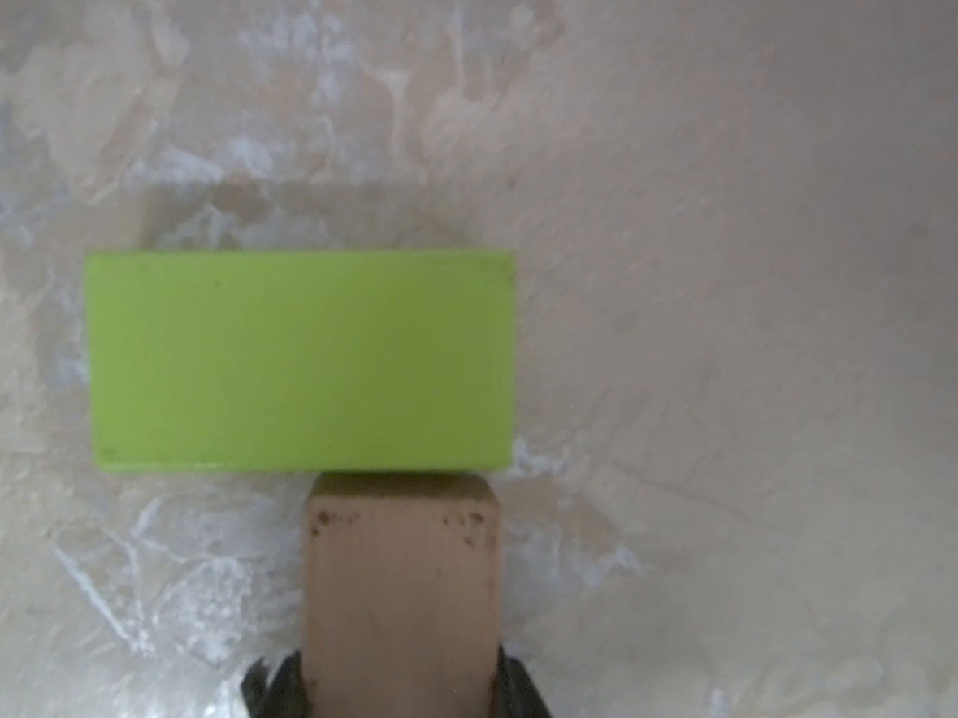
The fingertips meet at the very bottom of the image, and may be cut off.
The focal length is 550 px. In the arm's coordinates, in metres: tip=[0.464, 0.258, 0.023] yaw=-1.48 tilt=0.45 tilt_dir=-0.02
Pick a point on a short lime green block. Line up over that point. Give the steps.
Short lime green block: pixel (330, 360)
Where the gripper would land: (403, 704)
Offset right in the picture ≈ -0.012 m
Offset up in the picture ≈ 0.055 m
Picture right, in the arm's axes = (cos(yaw), sin(yaw)) = (cos(-1.48), sin(-1.48)) = (0.091, -0.996)
Picture up, in the arm's axes = (-sin(yaw), cos(yaw)) = (0.996, 0.091)
Move = offset right × picture right + offset up × picture up = -0.012 × (0.091, -0.996) + 0.055 × (0.996, 0.091) = (0.054, 0.017) m
New position = tip + move = (0.464, 0.258) + (0.054, 0.017) = (0.518, 0.275) m
Distance to move = √(0.054² + 0.017²) = 0.057 m
Lined up before moving (within 0.02 m)? 0.057 ≥ 0.02, so no
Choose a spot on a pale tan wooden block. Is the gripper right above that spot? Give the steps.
Pale tan wooden block: pixel (400, 647)
Where the gripper would land: (403, 704)
Offset right in the picture ≈ -0.002 m
Offset up in the picture ≈ 0.015 m
Picture right, in the arm's axes = (cos(yaw), sin(yaw)) = (cos(-1.48), sin(-1.48)) = (0.091, -0.996)
Picture up, in the arm's axes = (-sin(yaw), cos(yaw)) = (0.996, 0.091)
Move = offset right × picture right + offset up × picture up = -0.002 × (0.091, -0.996) + 0.015 × (0.996, 0.091) = (0.015, 0.003) m
New position = tip + move = (0.464, 0.258) + (0.015, 0.003) = (0.479, 0.261) m
Distance to move = √(0.015² + 0.003²) = 0.015 m
Lined up (within 0.02 m)? 0.015 < 0.02, so yes
